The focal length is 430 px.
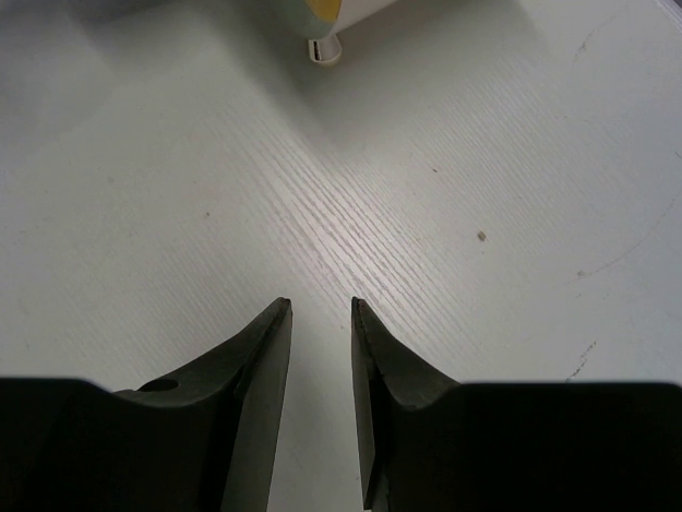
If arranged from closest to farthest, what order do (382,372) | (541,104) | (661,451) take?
(661,451)
(382,372)
(541,104)

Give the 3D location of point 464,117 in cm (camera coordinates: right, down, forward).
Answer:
(8.7, -9.8, 30.3)

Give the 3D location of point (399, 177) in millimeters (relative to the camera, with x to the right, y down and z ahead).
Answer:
(41, -54, 296)

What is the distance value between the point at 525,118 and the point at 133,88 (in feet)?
0.907

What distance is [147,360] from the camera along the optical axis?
276 millimetres

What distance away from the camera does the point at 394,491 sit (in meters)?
0.063

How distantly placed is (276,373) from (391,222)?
0.192 meters

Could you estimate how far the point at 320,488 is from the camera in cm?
27.2

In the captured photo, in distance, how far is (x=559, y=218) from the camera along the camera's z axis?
0.978 ft

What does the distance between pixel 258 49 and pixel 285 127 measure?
0.060 meters

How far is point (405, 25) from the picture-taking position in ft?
1.013

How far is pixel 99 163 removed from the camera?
0.288 meters

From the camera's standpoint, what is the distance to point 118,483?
40 mm

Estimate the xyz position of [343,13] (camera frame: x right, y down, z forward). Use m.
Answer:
(0.001, -0.126, 0.222)

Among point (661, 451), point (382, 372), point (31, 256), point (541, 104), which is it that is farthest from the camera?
point (541, 104)

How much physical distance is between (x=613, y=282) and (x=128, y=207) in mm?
337

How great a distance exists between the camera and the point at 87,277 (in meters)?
0.280

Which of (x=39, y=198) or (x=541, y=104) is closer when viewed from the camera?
(x=39, y=198)

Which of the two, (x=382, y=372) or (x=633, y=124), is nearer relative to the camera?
(x=382, y=372)

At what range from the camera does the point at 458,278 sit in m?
0.290

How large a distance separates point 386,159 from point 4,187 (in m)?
0.259

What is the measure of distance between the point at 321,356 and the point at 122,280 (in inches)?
5.55

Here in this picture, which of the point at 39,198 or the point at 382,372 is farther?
the point at 39,198
